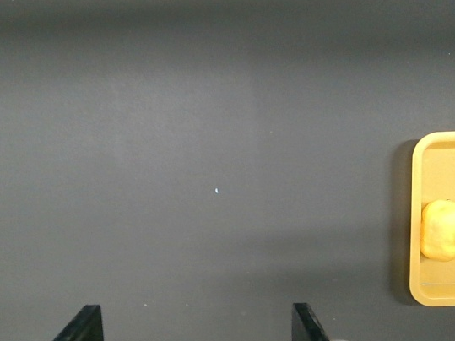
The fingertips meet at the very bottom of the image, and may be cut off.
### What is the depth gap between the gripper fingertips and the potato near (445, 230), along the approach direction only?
Approx. 30 cm.

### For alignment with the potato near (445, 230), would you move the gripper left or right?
Right, that's it.

